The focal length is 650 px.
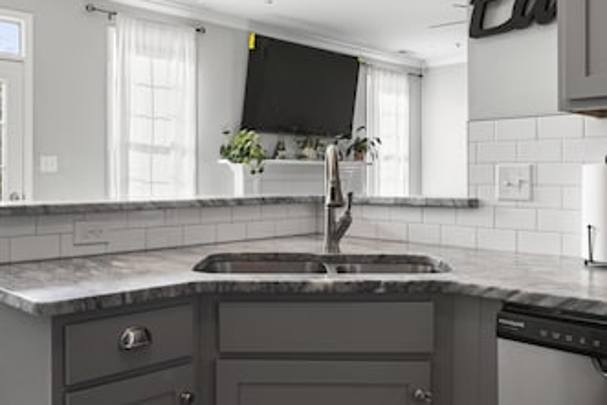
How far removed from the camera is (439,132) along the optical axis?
326 inches

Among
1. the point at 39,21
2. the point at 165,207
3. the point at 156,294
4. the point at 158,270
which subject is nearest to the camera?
the point at 156,294

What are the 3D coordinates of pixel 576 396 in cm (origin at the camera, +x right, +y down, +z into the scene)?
(56, 40, 133)

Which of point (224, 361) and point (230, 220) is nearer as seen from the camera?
point (224, 361)

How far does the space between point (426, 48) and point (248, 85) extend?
246 centimetres

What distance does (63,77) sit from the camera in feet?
16.4

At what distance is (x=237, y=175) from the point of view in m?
6.13

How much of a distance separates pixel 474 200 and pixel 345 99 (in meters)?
5.04

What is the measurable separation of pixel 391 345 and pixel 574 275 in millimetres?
515

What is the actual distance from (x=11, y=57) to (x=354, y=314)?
410cm

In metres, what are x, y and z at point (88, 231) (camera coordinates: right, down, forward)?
(-0.66, 0.09, 2.02)

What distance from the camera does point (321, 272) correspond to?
2.13 meters

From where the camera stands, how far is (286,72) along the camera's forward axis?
21.4 ft

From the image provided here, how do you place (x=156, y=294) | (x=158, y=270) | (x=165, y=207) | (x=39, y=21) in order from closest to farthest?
(x=156, y=294), (x=158, y=270), (x=165, y=207), (x=39, y=21)

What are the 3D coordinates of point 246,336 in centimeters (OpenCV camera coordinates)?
(-14, 32, 157)

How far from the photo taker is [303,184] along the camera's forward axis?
6.81 meters

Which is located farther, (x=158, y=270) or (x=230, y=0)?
(x=230, y=0)

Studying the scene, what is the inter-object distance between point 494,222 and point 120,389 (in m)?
1.34

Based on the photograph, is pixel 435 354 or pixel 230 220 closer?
pixel 435 354

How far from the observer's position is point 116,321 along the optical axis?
4.70ft

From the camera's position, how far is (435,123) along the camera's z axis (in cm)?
829

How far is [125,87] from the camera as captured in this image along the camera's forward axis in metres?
5.39

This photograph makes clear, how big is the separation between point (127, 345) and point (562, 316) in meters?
0.94
